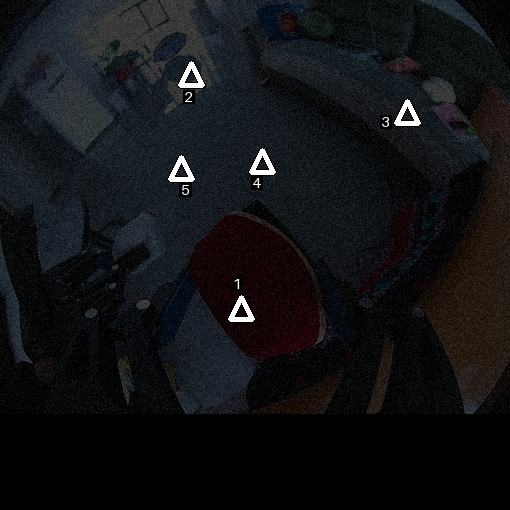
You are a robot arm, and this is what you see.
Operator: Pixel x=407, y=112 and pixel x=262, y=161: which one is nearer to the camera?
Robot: pixel x=407, y=112
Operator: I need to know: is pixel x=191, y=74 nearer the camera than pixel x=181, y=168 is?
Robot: no
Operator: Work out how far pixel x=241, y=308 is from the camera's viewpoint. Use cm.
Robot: 9.7 cm
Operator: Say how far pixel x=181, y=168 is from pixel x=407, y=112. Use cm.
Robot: 132.0 cm
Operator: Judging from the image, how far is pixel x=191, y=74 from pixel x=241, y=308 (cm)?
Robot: 302.4 cm
